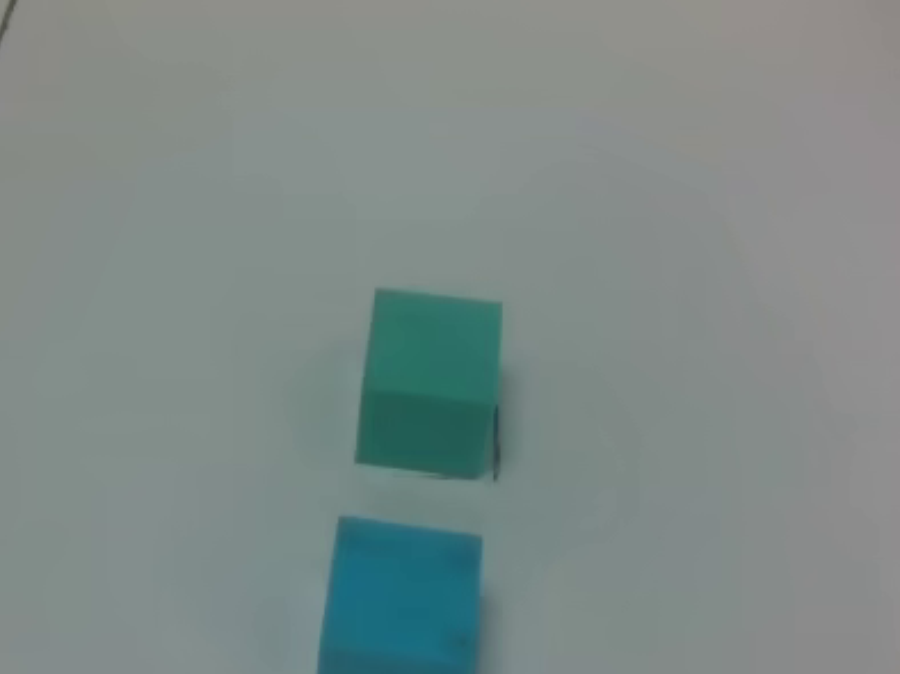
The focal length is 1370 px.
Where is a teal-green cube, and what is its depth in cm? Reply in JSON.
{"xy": [432, 380], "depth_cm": 39.9}
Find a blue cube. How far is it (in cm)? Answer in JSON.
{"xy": [398, 618], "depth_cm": 36.2}
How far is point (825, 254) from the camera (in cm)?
48.6
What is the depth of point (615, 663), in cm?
38.8
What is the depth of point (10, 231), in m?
0.49
